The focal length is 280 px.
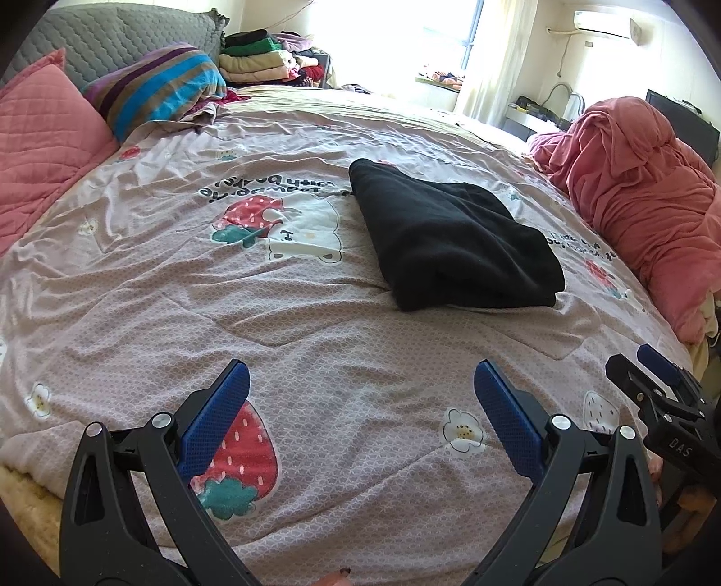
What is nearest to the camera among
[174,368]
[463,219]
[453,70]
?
[174,368]

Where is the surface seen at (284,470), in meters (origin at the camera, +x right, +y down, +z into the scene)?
(-0.039, 0.095, 0.119)

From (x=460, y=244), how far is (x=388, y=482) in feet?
0.598

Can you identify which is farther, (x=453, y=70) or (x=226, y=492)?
(x=453, y=70)

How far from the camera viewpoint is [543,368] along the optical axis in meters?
0.198

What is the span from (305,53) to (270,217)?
2.338 metres

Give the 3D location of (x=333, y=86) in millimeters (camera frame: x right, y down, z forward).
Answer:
(-250, -1928, 2150)

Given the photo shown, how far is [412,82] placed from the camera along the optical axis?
2240 mm

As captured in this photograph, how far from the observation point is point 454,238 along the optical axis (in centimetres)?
21.7

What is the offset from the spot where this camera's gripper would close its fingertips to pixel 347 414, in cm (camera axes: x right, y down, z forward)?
(-0.7, 4.0, 2.2)

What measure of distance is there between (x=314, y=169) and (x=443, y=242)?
0.961ft

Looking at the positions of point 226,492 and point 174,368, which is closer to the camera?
point 226,492

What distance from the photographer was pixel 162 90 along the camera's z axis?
0.467 metres

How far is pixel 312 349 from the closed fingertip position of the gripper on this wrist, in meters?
0.059

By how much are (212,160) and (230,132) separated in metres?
0.177

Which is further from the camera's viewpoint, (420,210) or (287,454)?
(420,210)

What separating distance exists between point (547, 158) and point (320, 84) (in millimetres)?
2060

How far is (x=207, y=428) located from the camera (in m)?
0.070

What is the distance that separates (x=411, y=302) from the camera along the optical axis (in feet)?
0.732

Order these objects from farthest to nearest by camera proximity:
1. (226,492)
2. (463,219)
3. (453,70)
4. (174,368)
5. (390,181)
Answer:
1. (453,70)
2. (390,181)
3. (463,219)
4. (174,368)
5. (226,492)

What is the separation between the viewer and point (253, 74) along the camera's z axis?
4.317 ft

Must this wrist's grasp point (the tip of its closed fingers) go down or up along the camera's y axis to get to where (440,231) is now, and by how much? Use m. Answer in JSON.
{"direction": "up", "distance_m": 0.081}

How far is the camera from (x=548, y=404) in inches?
6.60

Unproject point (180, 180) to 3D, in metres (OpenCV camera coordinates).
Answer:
(-0.269, -0.161, 0.332)

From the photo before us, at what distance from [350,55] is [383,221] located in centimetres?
284.7

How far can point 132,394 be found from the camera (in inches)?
4.76

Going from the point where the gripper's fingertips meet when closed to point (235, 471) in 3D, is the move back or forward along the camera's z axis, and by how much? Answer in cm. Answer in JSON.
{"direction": "back", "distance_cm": 2.0}
